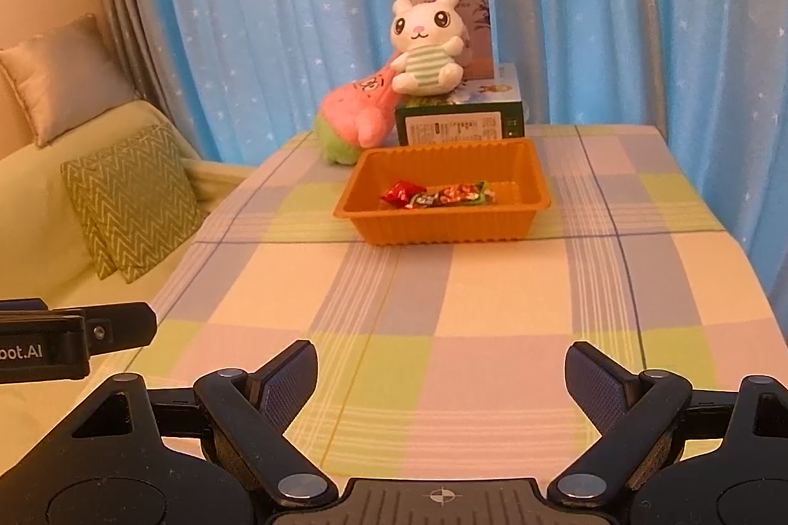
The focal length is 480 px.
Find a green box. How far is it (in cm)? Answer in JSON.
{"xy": [479, 111], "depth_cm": 71.9}
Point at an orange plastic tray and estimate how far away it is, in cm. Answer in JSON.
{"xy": [508, 163], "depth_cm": 73.5}
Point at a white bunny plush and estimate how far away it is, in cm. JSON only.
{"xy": [430, 33], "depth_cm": 70.4}
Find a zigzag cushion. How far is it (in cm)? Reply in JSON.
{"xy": [136, 194], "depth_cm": 120.4}
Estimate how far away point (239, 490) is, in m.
0.054
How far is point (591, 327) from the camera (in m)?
0.480
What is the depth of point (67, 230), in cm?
112.4
